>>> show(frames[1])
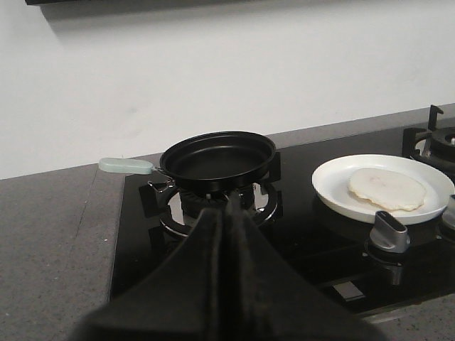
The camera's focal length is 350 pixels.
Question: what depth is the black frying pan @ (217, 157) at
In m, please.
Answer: 0.553

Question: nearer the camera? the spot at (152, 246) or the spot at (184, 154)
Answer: spot at (152, 246)

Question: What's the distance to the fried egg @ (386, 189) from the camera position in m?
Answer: 0.484

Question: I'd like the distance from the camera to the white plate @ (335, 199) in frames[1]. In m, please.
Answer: 0.506

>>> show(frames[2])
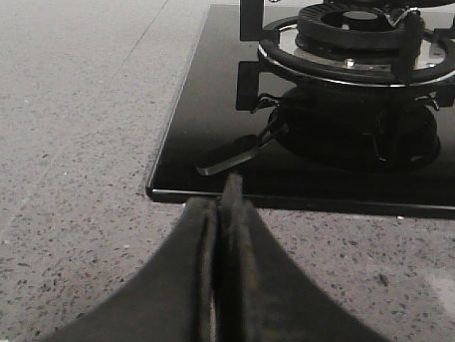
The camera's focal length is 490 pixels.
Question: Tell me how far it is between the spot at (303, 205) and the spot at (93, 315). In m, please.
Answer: 0.188

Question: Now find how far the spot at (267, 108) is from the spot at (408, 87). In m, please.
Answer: 0.117

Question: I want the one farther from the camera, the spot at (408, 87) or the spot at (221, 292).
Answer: spot at (408, 87)

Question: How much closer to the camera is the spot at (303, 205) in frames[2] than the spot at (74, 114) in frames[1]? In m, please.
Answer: 0.446

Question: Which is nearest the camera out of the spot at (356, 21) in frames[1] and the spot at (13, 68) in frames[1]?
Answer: spot at (13, 68) in frames[1]

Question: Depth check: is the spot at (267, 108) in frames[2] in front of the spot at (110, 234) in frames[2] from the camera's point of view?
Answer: no

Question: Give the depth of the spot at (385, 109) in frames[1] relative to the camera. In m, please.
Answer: 0.856

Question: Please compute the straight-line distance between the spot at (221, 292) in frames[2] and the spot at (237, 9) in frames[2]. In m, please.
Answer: 0.524

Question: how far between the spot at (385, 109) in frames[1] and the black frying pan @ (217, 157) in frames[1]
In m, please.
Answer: 0.516

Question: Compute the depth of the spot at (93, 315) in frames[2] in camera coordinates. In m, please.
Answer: 0.068

